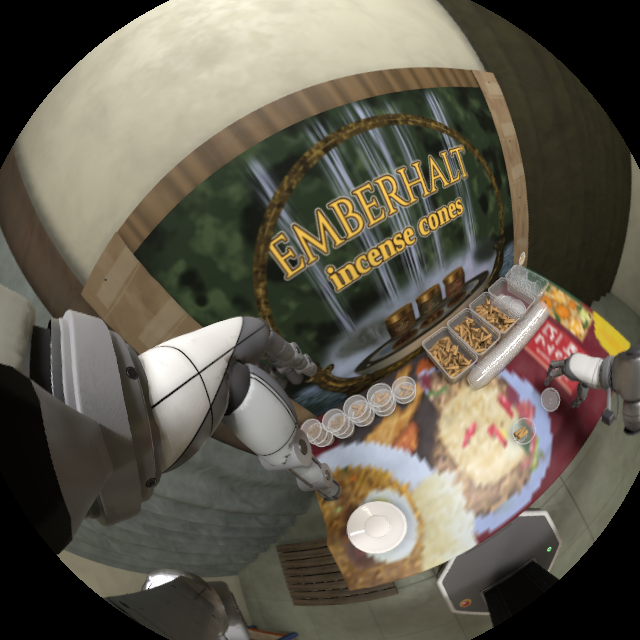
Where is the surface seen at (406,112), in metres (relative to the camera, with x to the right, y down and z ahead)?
(0.169, -0.405, 0.249)

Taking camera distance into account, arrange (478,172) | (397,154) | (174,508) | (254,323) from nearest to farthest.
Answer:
(254,323) < (397,154) < (478,172) < (174,508)

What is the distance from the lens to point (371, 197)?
341 mm

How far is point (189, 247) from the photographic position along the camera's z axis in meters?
0.31

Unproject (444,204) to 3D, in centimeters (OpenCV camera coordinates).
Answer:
(28.4, -26.3, 37.8)

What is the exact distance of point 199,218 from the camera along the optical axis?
0.937 feet

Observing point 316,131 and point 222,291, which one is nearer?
point 316,131

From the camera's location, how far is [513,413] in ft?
1.12

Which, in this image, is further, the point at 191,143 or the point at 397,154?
the point at 397,154

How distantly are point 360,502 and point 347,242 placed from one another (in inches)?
24.41

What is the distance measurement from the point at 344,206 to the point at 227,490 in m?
1.00

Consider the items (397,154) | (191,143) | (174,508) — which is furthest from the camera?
(174,508)

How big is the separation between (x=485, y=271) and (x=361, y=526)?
0.81m

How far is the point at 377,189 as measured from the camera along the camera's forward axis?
335 mm

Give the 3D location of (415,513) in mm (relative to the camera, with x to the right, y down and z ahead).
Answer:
(225, 456, 317)

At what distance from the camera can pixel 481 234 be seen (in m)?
0.45

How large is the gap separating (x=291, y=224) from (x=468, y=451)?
24.91 inches

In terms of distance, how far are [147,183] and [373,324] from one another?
582 millimetres

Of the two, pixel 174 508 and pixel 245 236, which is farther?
pixel 174 508

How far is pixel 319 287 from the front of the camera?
41.6 centimetres

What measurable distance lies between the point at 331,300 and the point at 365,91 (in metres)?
0.44

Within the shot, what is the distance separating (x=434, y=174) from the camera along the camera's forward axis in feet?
1.10

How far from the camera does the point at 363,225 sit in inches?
14.53
